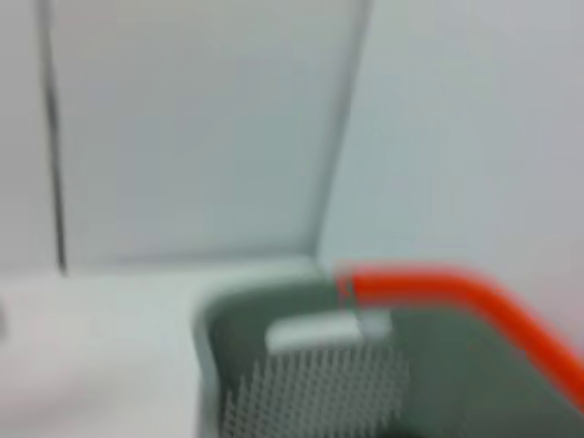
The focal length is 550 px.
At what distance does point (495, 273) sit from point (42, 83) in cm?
46.6

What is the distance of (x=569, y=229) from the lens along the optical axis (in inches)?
17.22

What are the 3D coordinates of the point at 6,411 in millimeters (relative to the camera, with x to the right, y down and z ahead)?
(-246, 161, 471)

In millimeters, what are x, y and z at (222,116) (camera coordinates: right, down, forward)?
(-86, -120, 631)

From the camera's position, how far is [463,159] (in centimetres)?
53.1

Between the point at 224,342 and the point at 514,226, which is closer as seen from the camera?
the point at 224,342

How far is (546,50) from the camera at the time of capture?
1.445 ft

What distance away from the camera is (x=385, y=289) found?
16.77 inches

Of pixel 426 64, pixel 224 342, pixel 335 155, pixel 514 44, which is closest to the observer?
pixel 224 342

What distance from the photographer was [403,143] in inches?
23.72

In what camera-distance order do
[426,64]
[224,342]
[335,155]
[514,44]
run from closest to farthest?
[224,342], [514,44], [426,64], [335,155]

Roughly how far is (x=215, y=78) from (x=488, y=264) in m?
0.342

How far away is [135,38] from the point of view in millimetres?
550

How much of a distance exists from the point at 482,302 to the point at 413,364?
0.313ft

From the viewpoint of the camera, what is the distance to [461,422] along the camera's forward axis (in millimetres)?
481

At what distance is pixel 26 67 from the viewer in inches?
20.73

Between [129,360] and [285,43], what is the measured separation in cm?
37.1

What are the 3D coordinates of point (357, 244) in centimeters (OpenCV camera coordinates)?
(7.6, 2.9, 70.1)

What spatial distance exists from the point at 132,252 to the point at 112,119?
0.171 meters

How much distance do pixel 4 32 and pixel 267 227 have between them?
0.378 meters

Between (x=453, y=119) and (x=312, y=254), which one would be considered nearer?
(x=453, y=119)

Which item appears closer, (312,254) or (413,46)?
(413,46)

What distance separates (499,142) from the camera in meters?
0.490
